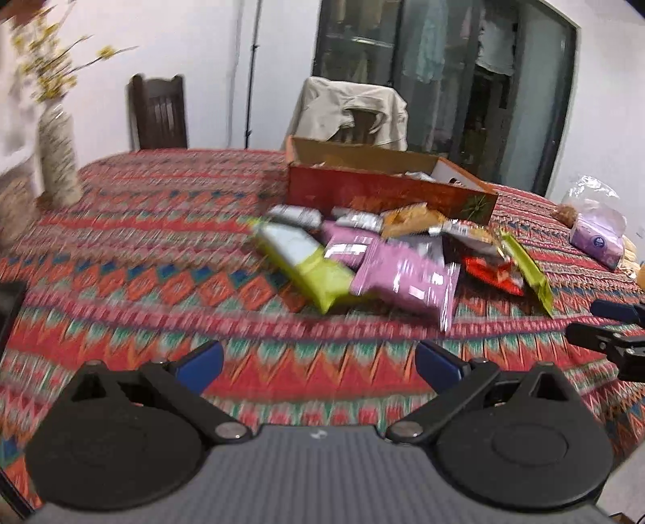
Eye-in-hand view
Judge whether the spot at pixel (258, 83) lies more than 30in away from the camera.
yes

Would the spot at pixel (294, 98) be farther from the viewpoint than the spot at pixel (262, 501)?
yes

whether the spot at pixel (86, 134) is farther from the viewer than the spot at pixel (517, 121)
no

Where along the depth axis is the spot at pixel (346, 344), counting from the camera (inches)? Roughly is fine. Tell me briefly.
Maybe 9in.

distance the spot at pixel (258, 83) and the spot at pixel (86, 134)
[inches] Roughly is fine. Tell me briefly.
~52in

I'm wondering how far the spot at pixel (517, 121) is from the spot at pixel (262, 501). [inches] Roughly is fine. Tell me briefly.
Roughly 109in.

